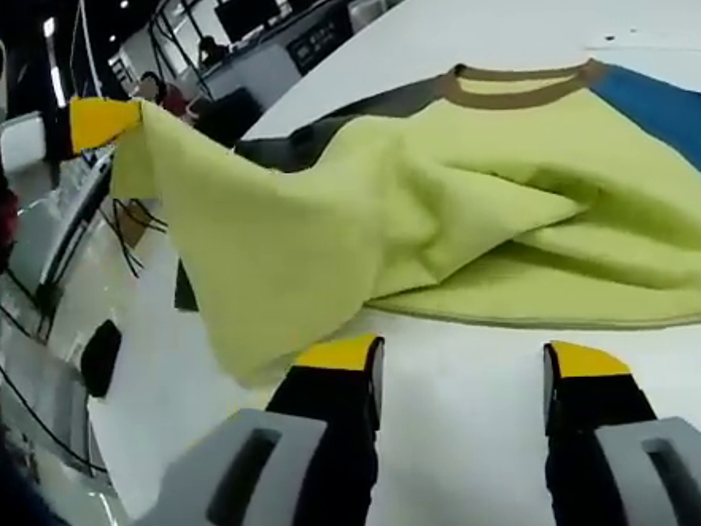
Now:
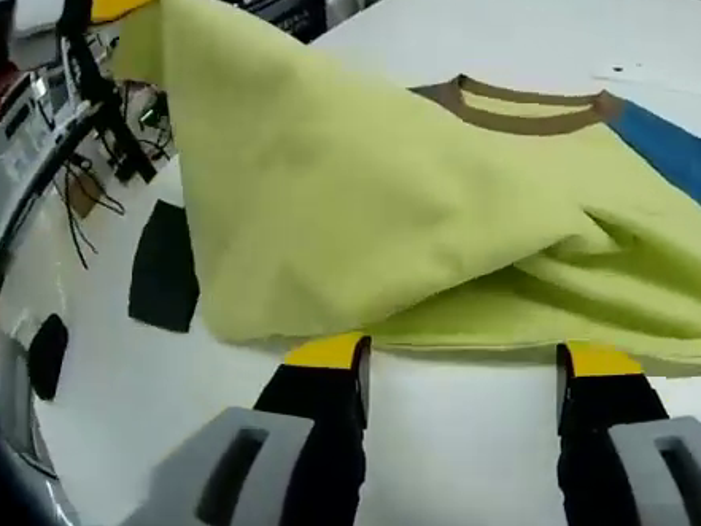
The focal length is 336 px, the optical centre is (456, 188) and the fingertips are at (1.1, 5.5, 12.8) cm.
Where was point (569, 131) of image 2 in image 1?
[553, 100]
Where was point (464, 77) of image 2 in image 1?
[462, 65]
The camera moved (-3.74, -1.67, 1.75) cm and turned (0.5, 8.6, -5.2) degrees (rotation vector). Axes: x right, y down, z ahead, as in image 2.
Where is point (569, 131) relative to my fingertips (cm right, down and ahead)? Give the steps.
In image 1: (553, 100)
Lens distortion: small
With the camera's turn undone = (553, 100) rotated by (-0.5, -8.6, 5.2) degrees = (507, 113)
Disparity in x = 507 - 569 = -62 px
Pixels from centre = 507 - 456 = 51 px
Depth = (focal length * move right - pixels from centre * move ahead) / disparity = (336 * (-3.74) - 51 * 1.75) / (-62) = (-1256.64 - 89.25) / (-62) = -1345.89 / (-62) = 21.7 cm
Right of the camera ~ 7.8 cm
Down from the camera ~ -3.9 cm
From the fingertips = (right, down, depth) - fingertips = (7.8, -3.9, 21.7) - (1.1, 5.5, 12.8) = (6.7, -9.4, 8.9) cm
Is that point where the fingertips would close? no
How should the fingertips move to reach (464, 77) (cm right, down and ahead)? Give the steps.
In image 1: (462, 65)
Lens distortion: small
With the camera's turn undone = (462, 65) rotated by (-0.5, -8.6, 5.2) degrees = (423, 66)
Disparity in x = 423 - 464 = -41 px
Pixels from centre = 423 - 456 = -33 px
Depth = (focal length * move right - pixels from centre * move ahead) / disparity = (336 * (-3.74) - (-33) * 1.75) / (-41) = (-1256.64 - (-57.75)) / (-41) = -1198.89 / (-41) = 29.2 cm
Right of the camera ~ 0.8 cm
Down from the camera ~ -10.2 cm
From the fingertips = (right, down, depth) - fingertips = (0.8, -10.2, 29.2) - (1.1, 5.5, 12.8) = (-0.3, -15.7, 16.4) cm
Is that point where the fingertips would close? no
